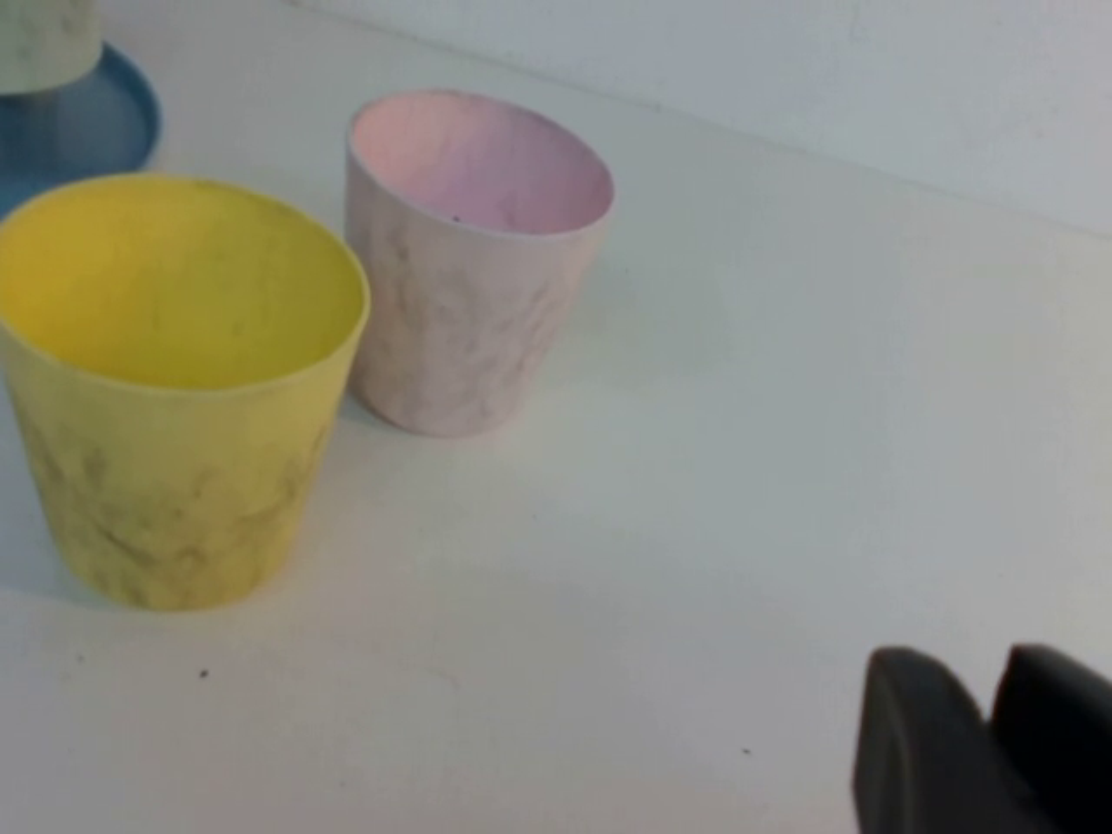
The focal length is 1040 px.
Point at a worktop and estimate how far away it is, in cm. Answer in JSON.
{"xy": [732, 436], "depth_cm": 39.2}
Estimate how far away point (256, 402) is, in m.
0.22
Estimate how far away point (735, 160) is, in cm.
56.8
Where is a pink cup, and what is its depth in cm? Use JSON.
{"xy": [473, 256], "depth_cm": 28.6}
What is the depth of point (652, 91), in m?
0.59
